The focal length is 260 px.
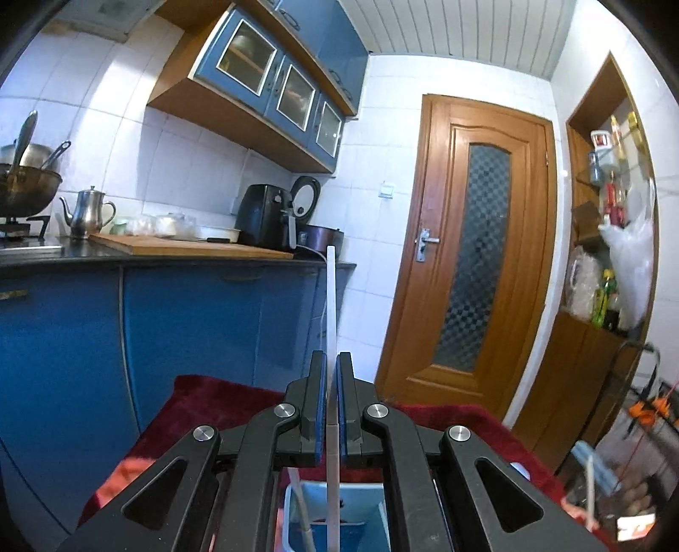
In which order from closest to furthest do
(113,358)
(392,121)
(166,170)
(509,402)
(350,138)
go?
(113,358) → (166,170) → (509,402) → (392,121) → (350,138)

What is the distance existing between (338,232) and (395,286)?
433 mm

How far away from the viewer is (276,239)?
3.576 ft

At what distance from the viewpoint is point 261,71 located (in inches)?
28.51

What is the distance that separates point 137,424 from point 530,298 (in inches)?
67.05

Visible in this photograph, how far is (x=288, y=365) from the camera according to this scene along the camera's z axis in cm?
108.4

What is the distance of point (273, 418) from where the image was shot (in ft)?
0.24

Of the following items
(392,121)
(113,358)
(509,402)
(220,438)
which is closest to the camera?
(220,438)

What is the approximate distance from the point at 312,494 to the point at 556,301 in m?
1.50

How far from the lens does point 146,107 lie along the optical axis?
61.0cm

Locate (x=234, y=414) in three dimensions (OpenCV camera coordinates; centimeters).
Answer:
(-14.3, 17.8, 32.9)

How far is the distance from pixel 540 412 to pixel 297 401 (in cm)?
134.0

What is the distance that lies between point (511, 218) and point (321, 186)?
3.658 ft

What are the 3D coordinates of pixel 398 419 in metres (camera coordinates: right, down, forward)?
(0.021, 0.041, 0.074)

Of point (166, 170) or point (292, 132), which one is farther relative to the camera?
point (292, 132)

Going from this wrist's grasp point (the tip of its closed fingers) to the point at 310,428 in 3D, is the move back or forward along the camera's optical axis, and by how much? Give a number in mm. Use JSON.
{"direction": "back", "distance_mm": 57}

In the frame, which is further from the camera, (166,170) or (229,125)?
(229,125)

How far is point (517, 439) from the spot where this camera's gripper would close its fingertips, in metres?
0.43

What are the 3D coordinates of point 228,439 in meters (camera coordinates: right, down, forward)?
(-0.033, 0.046, 0.068)

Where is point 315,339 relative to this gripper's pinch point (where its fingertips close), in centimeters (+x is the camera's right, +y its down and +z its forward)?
(-8.9, 20.8, 116.2)

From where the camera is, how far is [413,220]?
4.404 feet

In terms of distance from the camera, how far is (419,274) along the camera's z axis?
1.35 m

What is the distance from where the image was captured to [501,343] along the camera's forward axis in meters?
1.21

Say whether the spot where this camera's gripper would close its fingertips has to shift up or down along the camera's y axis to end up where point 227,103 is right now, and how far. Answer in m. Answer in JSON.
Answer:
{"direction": "up", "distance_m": 0.695}

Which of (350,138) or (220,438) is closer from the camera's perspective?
(220,438)

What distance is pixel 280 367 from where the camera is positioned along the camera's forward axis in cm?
103.1

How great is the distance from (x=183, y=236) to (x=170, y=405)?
0.66m
